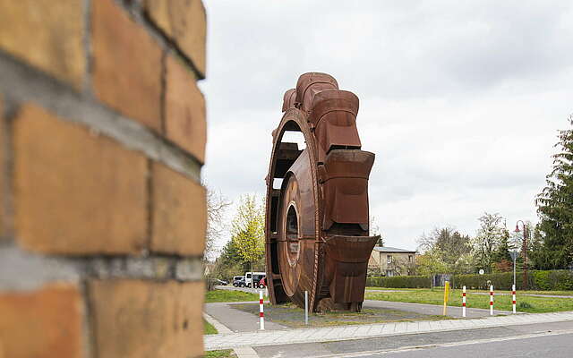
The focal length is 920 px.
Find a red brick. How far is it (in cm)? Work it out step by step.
Position in the image: (77, 189)
Opposite edges: (16, 119), (136, 251)
Size in pixels = √((136 - 16)² + (251 - 119)²) = 178 px
True size ≈ 10.8 cm
Depth = focal length · true size / size in pixels = 920 · 10.8 / 178 = 55.8 cm
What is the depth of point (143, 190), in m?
0.568
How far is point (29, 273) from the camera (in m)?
0.556
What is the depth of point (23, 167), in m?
0.554
